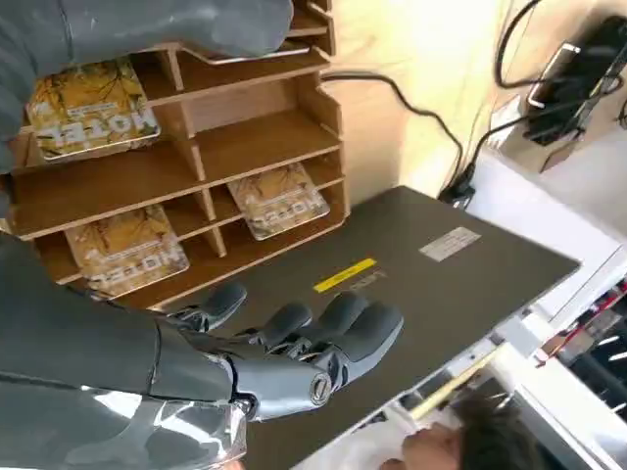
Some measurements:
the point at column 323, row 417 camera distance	316 millimetres.
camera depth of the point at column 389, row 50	415 millimetres.
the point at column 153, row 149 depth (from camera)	267 millimetres.
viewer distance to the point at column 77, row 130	197 millimetres.
